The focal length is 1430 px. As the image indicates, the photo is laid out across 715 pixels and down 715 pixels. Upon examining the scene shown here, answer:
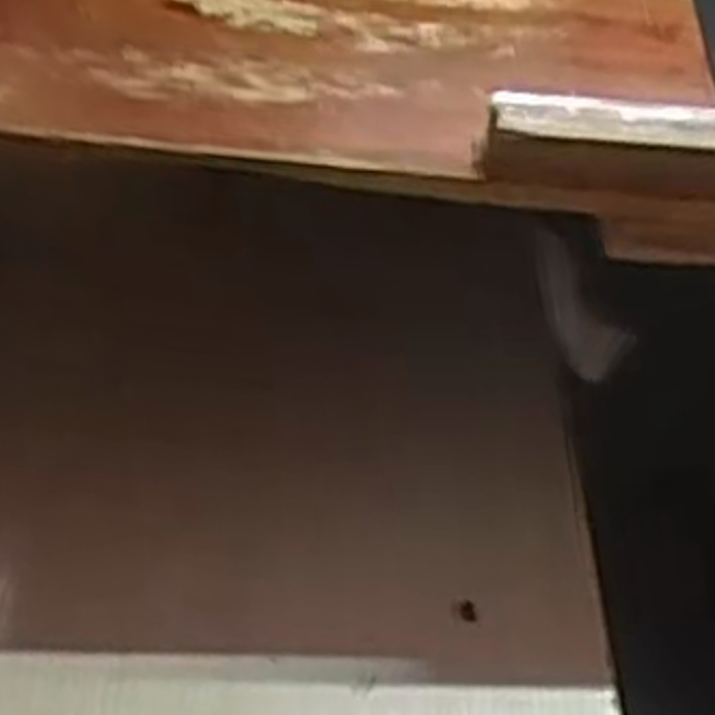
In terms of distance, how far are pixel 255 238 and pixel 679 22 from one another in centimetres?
27.9

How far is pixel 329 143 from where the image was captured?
63.5 cm

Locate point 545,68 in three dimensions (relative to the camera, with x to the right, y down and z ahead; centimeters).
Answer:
(9.3, -14.2, 70.6)

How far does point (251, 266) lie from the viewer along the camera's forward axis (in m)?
0.881

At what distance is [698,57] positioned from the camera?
2.335 ft

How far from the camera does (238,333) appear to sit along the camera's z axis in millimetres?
930

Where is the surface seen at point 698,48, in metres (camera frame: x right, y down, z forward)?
(0.171, -0.155, 0.714)

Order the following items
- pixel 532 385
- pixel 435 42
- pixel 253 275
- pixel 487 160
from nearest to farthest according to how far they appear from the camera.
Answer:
pixel 487 160 → pixel 435 42 → pixel 253 275 → pixel 532 385

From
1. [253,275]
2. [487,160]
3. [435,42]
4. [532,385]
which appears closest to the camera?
[487,160]

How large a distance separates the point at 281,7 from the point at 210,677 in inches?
13.18

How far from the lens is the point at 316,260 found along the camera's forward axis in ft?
2.899

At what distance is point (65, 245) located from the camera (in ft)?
2.929

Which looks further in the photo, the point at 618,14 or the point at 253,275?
the point at 253,275

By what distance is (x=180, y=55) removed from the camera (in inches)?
27.27

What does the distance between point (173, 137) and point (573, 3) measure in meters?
0.241

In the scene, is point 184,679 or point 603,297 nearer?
point 184,679

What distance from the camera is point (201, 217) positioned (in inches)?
33.38

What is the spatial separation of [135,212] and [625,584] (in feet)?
2.021

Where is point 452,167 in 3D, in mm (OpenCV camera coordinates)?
(42, -82, 625)

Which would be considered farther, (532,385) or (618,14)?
(532,385)

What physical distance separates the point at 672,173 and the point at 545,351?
360mm

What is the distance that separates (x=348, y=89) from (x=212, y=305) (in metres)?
0.269

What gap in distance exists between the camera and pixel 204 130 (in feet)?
2.078
